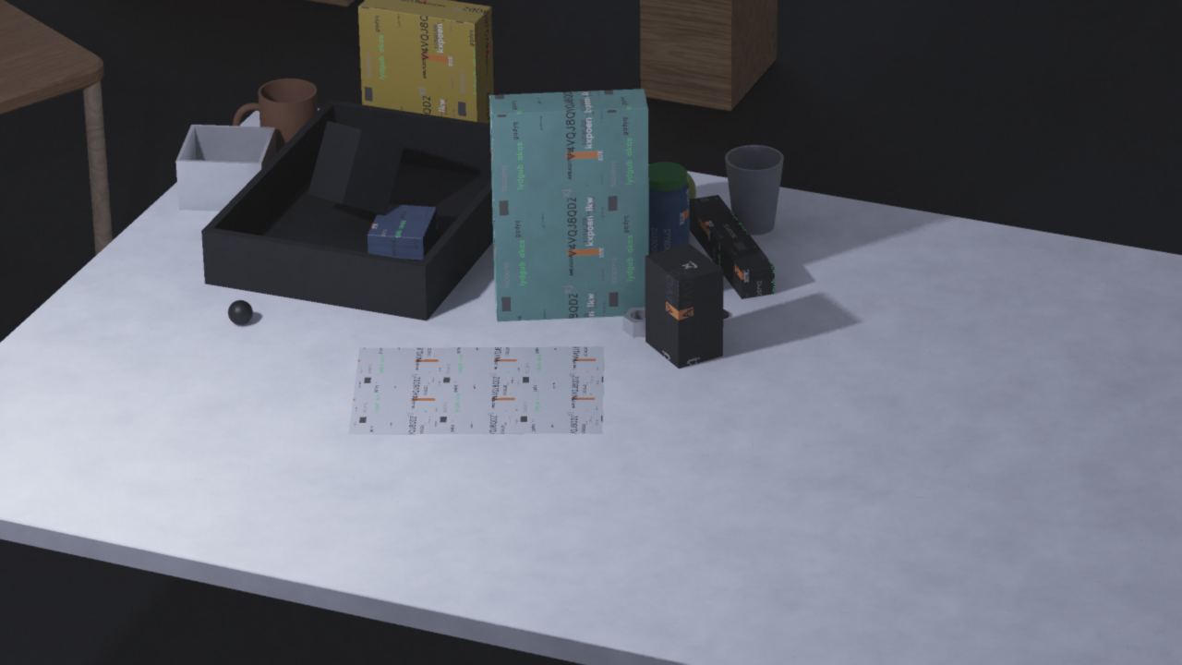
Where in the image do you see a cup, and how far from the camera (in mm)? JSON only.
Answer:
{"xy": [754, 186], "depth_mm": 5273}

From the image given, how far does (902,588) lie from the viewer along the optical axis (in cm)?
457.1

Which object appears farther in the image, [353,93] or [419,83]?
[353,93]

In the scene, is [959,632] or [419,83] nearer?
[959,632]

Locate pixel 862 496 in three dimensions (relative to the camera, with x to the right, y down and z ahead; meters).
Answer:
(0.309, 0.186, 4.745)

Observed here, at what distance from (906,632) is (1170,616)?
289mm

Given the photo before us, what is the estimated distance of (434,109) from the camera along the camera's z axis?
5501 millimetres

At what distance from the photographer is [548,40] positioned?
24.833 ft

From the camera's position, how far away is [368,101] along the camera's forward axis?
18.153ft

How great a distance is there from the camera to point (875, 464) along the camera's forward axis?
4808 millimetres

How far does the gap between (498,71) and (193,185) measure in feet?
6.960

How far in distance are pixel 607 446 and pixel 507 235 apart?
350 mm

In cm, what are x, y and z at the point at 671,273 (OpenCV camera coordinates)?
(9.6, -7.0, 497.2)

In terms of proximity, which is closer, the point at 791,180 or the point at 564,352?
the point at 564,352

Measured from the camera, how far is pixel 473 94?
546.8cm

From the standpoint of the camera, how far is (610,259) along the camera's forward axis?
5.090 m

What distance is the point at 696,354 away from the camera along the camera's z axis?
16.454 ft

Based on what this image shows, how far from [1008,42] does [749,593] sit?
10.287 ft
